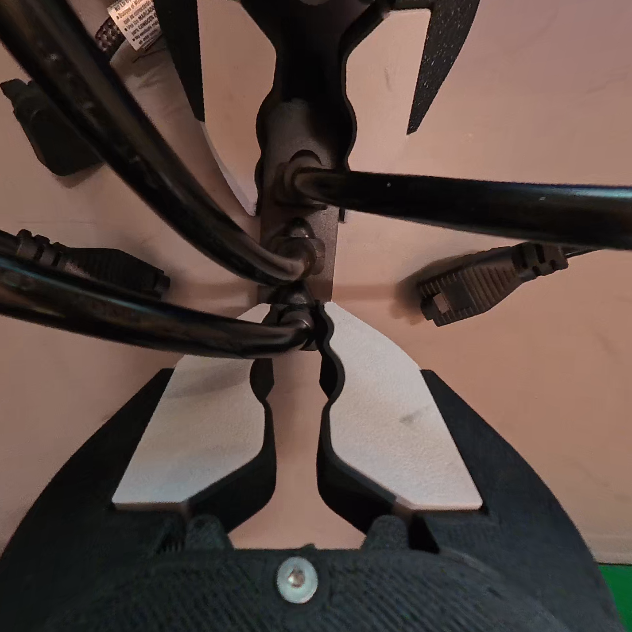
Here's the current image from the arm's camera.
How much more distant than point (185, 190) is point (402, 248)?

15 centimetres.

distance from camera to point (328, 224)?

17 centimetres.

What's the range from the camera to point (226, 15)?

12 centimetres.

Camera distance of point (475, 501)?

6 centimetres.

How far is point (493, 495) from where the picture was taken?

7 centimetres.

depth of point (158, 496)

6 centimetres.

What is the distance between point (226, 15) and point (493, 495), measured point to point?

15 centimetres.

